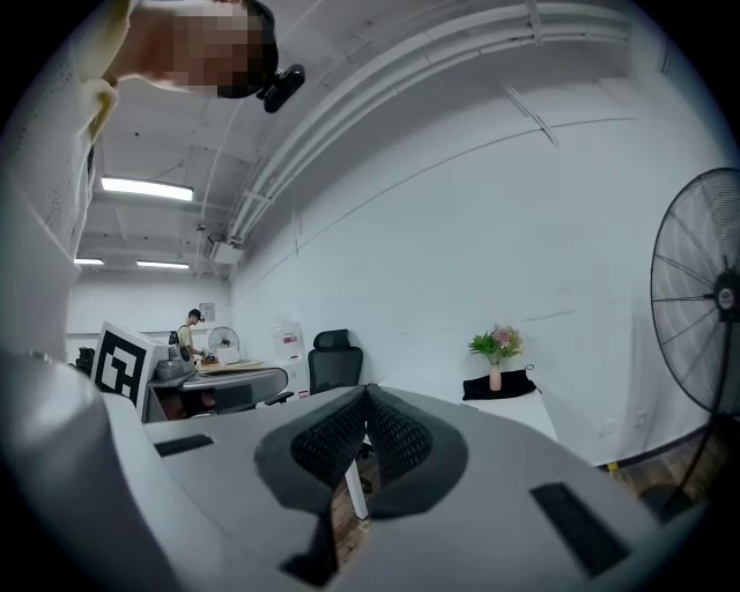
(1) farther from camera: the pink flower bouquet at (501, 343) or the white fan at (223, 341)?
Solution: the white fan
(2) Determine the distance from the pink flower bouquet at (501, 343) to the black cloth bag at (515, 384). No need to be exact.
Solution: about 24 cm
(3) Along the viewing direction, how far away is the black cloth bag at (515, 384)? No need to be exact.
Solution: about 64 cm
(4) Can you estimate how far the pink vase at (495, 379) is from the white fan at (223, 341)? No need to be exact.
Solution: about 469 cm
